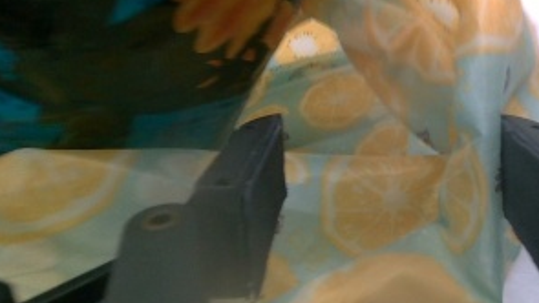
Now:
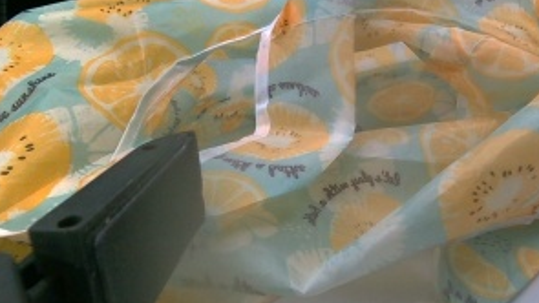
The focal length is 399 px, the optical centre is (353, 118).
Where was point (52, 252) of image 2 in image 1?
on the gripper
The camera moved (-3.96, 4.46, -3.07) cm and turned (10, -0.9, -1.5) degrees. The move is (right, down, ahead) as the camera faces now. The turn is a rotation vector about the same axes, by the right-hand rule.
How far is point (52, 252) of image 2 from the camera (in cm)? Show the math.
Match in image 1: it moves with the camera, so can't triangulate
Depth ≈ 5.4 cm
